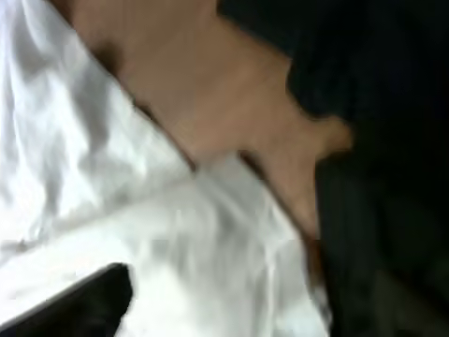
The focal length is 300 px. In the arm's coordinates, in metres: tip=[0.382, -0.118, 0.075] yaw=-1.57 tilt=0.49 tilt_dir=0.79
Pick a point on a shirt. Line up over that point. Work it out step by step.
Shirt: pixel (59, 187)
Going straight down, the gripper lands at: (306, 215)
Offset right in the picture ~ -0.209 m
Offset up in the picture ~ 0.003 m
Picture right, in the arm's axes = (cos(yaw), sin(yaw)) = (cos(-1.57), sin(-1.57)) = (0.001, -1.000)
Picture up, in the arm's axes = (-sin(yaw), cos(yaw)) = (1.000, 0.001)
Move = offset right * picture right + offset up * picture up = -0.209 * (0.001, -1.000) + 0.003 * (1.000, 0.001) = (0.003, 0.209) m
Target = tip + move = (0.382, -0.118) + (0.003, 0.209) = (0.385, 0.091) m
Distance to move = sqrt(0.003**2 + 0.209**2) = 0.209 m
Lined up to begin with (within 0.02 m)? 0.209 >= 0.02, so no
